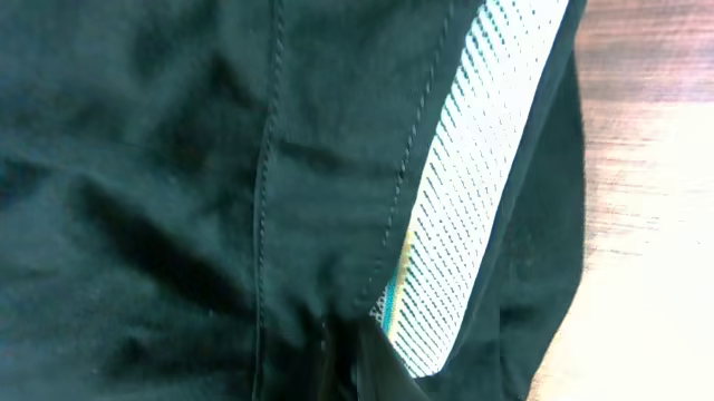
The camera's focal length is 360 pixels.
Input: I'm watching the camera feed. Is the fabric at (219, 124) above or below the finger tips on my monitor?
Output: above
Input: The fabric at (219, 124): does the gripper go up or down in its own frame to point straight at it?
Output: up
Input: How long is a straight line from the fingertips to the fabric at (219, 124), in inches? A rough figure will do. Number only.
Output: 3
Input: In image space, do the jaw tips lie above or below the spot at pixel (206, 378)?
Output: above
